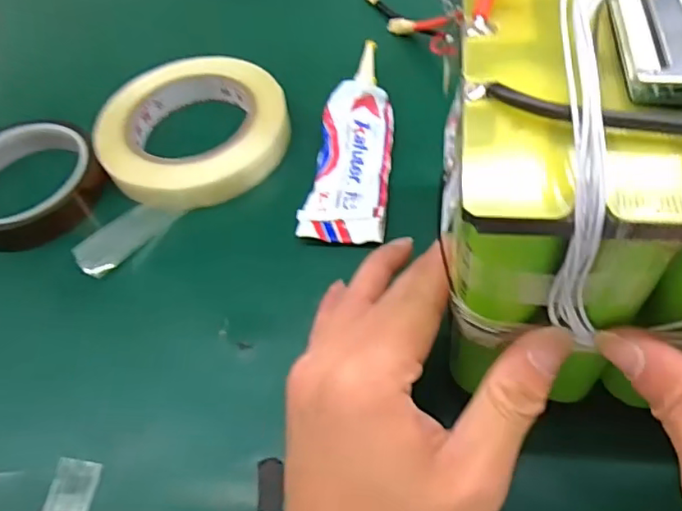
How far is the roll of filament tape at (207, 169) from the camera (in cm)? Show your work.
Endpoints: (91, 134), (291, 134)
Physical size ≈ 12.7 cm
Size in pixels = 291 − 91 = 200 px
Focal length ≈ 580 px
Distance = focal length × physical size ÷ size in pixels = 580 × 12.7 ÷ 200 = 36.8 cm
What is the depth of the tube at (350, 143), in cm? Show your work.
Endpoints: (367, 41), (348, 245)
Physical size ≈ 12.9 cm
Size in pixels = √((367 − 348)² + (245 − 41)²) = 205 px
Distance = focal length × physical size ÷ size in pixels = 580 × 12.9 ÷ 205 = 36.5 cm
